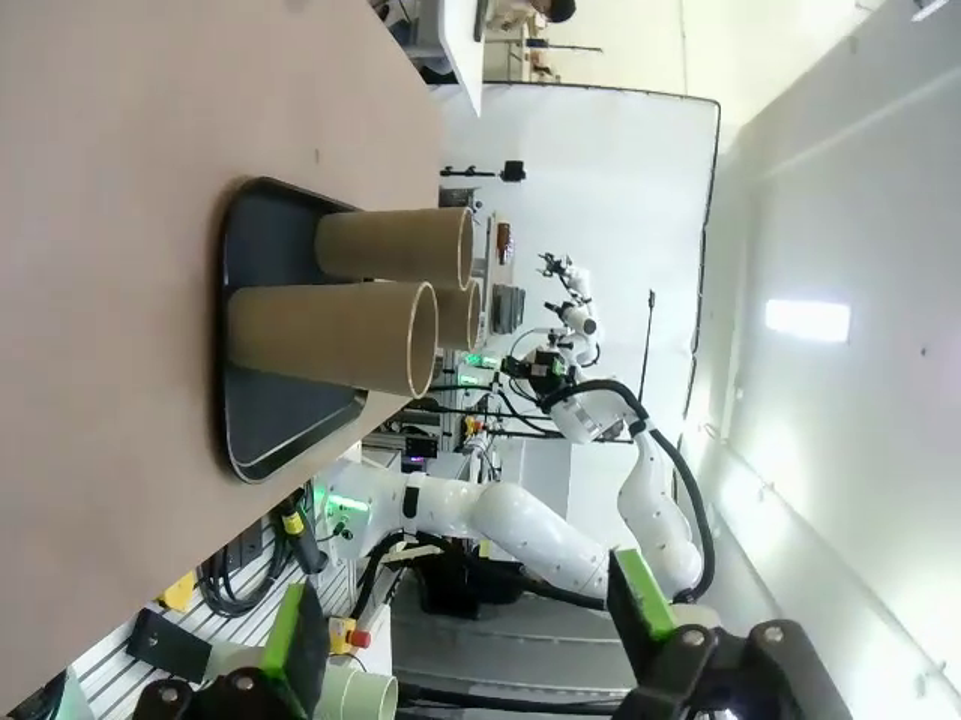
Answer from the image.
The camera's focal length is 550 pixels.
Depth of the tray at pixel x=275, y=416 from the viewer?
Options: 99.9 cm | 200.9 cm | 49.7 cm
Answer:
49.7 cm
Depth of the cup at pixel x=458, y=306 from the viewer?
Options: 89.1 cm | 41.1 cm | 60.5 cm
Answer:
60.5 cm
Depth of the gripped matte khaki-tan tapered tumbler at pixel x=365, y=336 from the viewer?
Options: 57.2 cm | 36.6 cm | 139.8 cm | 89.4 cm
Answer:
36.6 cm
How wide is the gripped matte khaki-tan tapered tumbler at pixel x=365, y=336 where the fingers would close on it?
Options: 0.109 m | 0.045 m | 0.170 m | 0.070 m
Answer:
0.070 m
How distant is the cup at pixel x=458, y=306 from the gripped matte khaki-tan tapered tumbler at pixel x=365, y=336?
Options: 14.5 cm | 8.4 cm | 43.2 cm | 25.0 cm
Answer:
25.0 cm
